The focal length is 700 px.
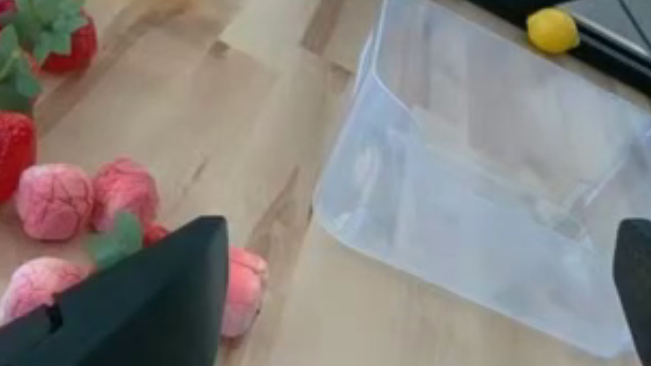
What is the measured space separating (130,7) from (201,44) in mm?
54

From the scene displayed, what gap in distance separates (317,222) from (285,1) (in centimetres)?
25.7

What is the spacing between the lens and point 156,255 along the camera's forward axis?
9.2 centimetres

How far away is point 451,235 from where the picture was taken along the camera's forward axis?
14.48 inches

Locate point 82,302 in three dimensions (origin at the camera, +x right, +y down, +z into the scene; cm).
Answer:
(-2.6, 1.3, 7.7)

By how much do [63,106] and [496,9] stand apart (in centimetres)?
55.2

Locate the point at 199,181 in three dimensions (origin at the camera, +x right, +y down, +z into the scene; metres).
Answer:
(-0.065, -0.001, 0.368)

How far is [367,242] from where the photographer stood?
36.6 centimetres

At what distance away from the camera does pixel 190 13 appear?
1.618 ft

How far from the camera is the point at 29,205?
285 millimetres

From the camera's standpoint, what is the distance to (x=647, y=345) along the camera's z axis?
0.097 metres

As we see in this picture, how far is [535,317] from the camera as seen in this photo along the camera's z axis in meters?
0.376

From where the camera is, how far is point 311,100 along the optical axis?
473 millimetres

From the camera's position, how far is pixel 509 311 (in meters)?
0.374

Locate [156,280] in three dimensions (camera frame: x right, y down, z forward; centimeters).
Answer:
(-1.9, 1.1, 8.3)

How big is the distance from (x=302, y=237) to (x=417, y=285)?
64mm
